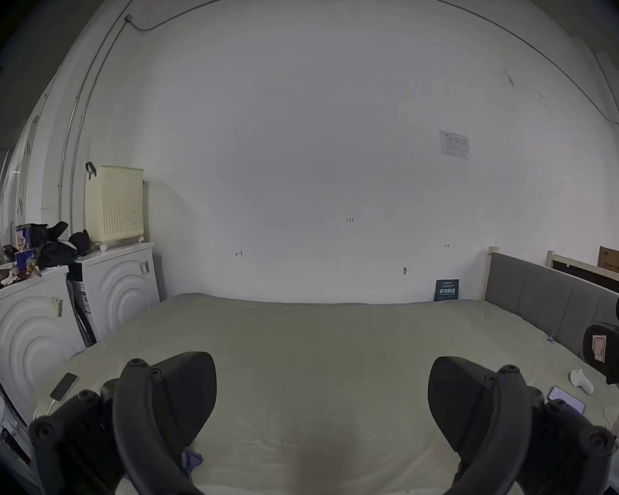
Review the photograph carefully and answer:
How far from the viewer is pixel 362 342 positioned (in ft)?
2.498

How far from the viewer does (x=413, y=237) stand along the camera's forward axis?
1138 millimetres

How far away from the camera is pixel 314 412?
0.430 metres

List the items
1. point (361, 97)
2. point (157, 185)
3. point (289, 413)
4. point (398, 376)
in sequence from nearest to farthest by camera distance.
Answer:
1. point (289, 413)
2. point (398, 376)
3. point (361, 97)
4. point (157, 185)

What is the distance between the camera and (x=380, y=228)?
115.0 centimetres

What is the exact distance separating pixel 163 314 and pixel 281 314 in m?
0.624

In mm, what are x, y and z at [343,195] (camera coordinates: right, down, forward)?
(184, -289, 1145)

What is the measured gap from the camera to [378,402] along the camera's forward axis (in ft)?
1.470

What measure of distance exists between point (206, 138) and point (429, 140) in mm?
1365

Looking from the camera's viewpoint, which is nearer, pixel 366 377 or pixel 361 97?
pixel 366 377

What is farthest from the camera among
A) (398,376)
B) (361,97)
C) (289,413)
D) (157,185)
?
(157,185)

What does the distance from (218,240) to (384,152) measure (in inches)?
43.05

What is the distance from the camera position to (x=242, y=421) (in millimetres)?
388

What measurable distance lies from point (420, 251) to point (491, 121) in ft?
3.641

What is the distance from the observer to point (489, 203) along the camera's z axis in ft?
3.462

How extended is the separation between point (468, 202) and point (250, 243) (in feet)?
4.435

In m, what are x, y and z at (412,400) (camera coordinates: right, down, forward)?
(0.274, 0.410, 0.435)

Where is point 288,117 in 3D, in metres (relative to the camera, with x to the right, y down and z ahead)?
(-0.131, -0.756, 1.110)

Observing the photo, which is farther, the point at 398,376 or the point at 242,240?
the point at 242,240

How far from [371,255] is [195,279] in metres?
1.120

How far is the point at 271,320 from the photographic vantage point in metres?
0.958

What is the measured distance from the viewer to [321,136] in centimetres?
111.2
